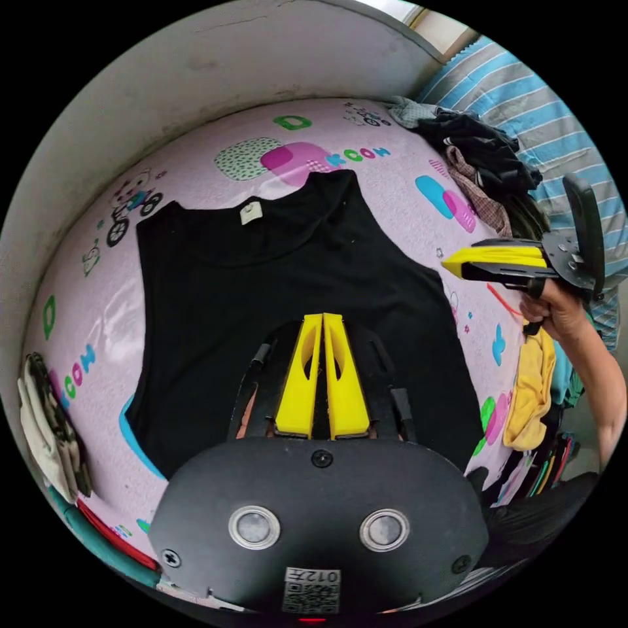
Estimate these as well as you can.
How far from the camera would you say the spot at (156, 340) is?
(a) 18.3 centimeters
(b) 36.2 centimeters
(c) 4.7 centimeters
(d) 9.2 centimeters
a
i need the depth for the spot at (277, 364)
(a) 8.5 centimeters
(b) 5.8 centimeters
a
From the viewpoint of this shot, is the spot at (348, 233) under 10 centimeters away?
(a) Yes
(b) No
b
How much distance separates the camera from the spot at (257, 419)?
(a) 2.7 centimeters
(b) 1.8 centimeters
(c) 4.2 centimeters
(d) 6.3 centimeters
d
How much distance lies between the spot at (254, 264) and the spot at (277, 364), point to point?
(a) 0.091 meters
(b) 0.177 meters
b
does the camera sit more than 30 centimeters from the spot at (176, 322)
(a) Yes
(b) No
b
